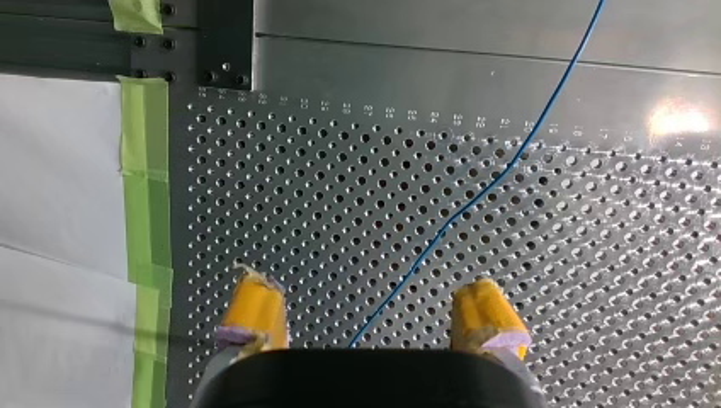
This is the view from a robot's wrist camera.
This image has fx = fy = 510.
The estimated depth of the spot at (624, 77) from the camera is 41.5 centimetres.
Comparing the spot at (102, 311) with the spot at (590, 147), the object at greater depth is the spot at (102, 311).
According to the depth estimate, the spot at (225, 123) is 49.1 centimetres from the camera.
